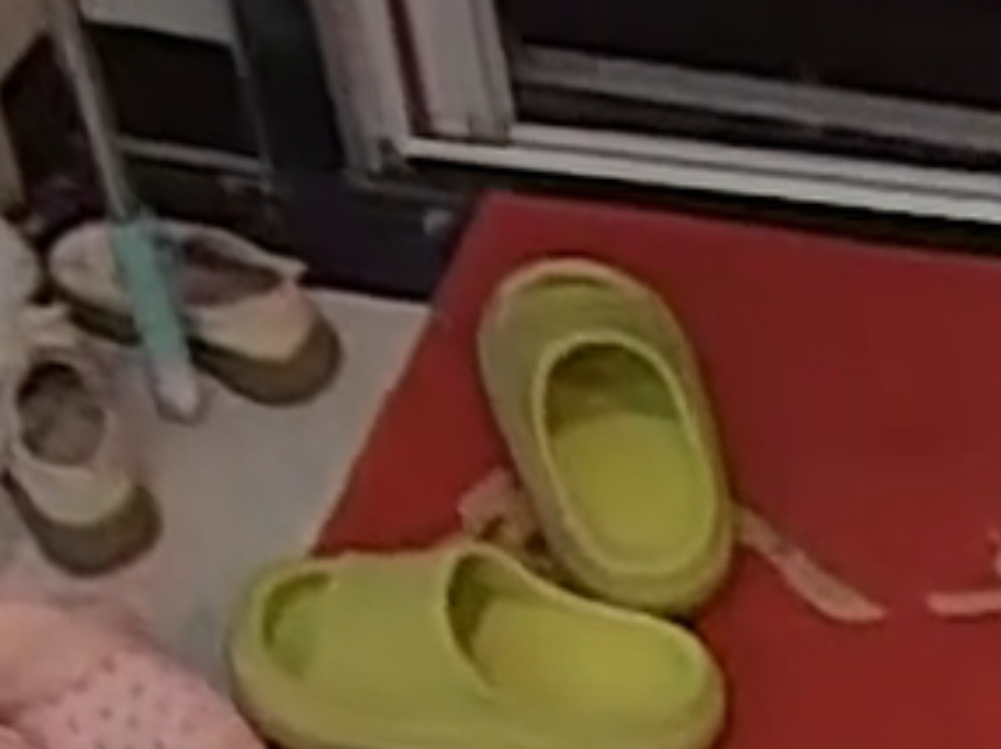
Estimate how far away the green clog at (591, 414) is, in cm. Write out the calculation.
Endpoints: (551, 257), (686, 616)
True size ~ 22.4 cm
Apparent size = sqrt((686 - 551)**2 + (616 - 257)**2) = 384 px
Focal length ~ 2620 px
Distance from the camera = focal length * true size / apparent size = 2620 * 22.4 / 384 = 152.8 cm
